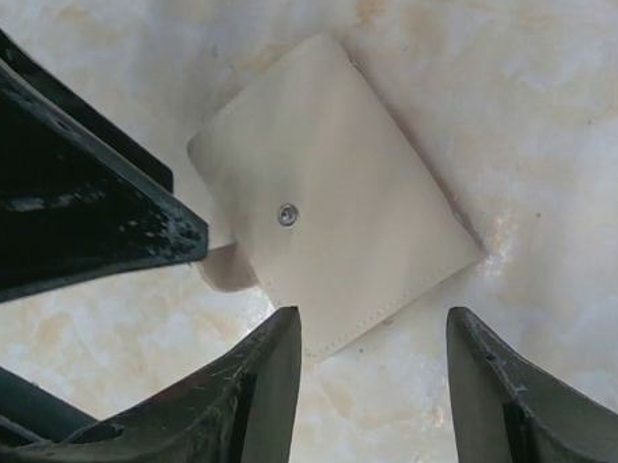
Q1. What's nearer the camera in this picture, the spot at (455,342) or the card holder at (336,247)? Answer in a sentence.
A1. In the depth comparison of the spot at (455,342) and the card holder at (336,247), the closer one is the spot at (455,342).

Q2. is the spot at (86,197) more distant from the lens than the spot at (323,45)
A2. no

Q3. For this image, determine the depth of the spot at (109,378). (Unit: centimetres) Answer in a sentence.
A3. The z-distance from the camera to the spot at (109,378) is 28.6 centimeters.

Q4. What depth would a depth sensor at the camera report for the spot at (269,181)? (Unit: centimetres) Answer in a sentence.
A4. In this image, the depth of the spot at (269,181) is roughly 22.9 centimeters.

